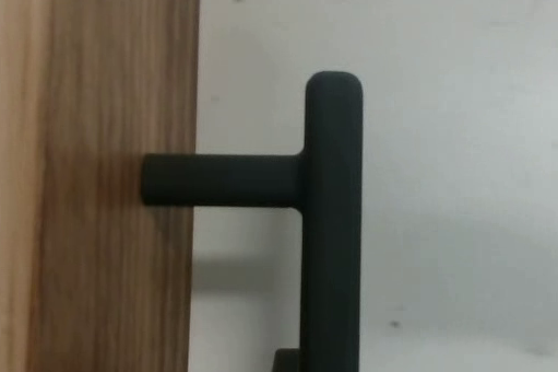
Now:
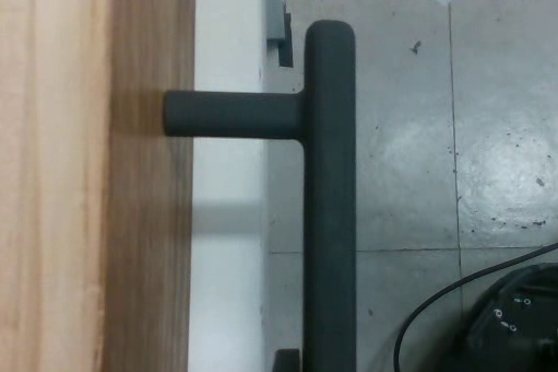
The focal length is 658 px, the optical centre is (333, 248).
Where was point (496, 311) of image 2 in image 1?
out of view
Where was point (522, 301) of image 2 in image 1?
out of view
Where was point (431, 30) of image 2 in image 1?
out of view
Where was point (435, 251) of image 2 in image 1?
out of view
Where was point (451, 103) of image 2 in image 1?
out of view
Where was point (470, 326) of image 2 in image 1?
out of view
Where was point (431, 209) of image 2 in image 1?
out of view
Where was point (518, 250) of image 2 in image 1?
out of view
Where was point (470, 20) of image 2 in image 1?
out of view
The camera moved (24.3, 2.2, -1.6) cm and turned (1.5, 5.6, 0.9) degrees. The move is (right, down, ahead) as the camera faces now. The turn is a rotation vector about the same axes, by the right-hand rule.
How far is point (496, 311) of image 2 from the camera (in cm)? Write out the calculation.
Same point in image 1: out of view, so can't triangulate
Estimated depth ≈ 67.2 cm
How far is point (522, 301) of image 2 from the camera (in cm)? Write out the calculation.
Same point in image 1: out of view, so can't triangulate
Estimated depth ≈ 68.6 cm
